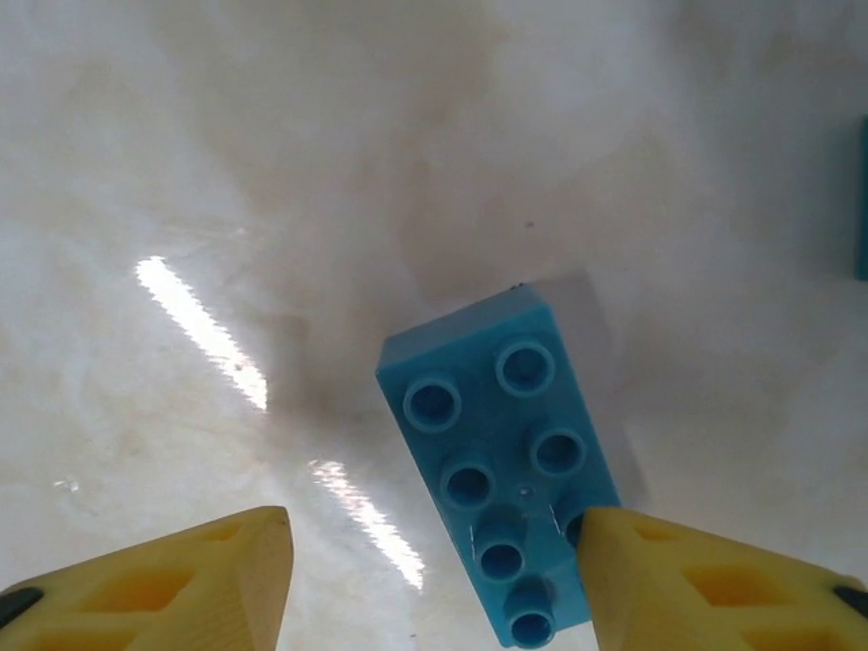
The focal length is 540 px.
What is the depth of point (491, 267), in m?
0.105
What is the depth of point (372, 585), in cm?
12.4
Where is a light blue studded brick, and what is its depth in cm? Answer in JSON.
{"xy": [478, 383], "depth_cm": 9.0}
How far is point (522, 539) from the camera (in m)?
0.095
